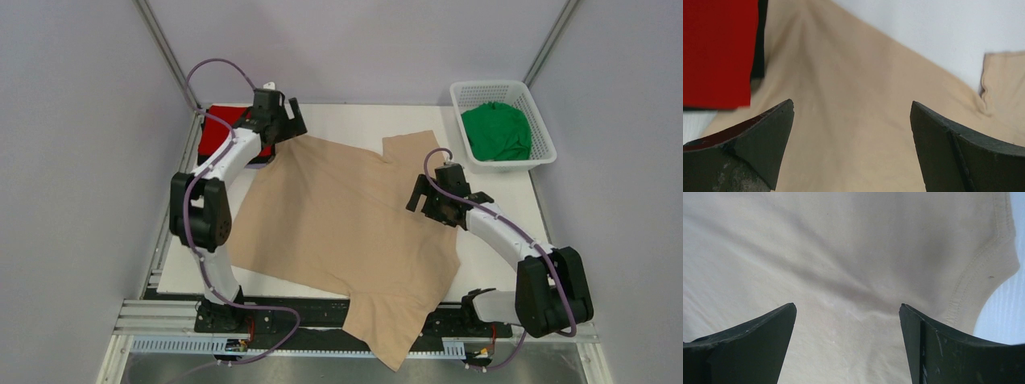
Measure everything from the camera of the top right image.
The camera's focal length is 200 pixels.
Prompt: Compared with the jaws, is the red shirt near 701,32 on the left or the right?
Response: Left, I think.

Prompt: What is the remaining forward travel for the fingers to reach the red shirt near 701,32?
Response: About 5.7 centimeters.

